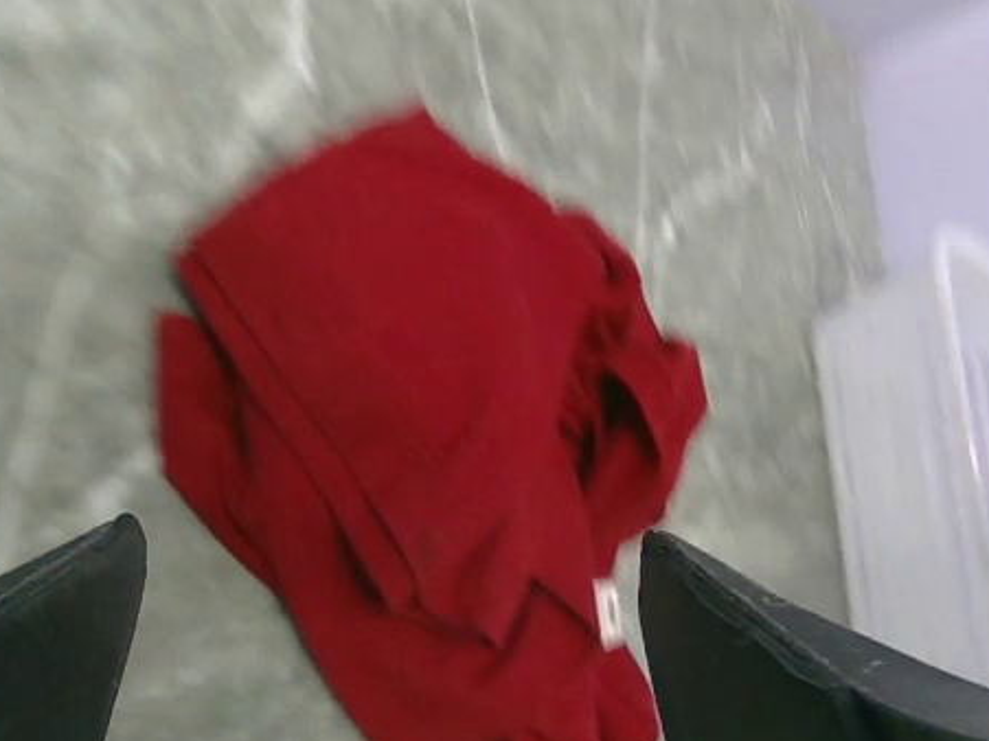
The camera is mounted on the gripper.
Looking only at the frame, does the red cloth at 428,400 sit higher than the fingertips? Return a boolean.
true
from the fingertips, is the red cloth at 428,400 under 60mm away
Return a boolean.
false
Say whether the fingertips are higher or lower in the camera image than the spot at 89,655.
higher
